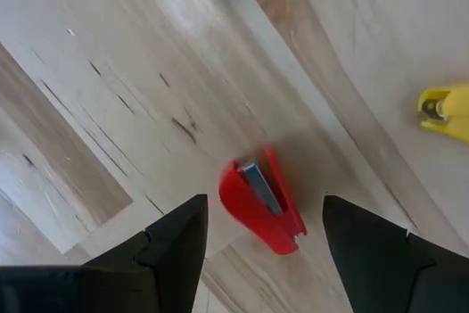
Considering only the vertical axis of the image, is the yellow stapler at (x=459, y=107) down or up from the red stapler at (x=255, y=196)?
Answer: Up
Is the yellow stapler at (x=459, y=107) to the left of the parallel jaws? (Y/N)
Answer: N
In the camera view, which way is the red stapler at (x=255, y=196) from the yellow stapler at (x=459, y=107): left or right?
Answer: Left
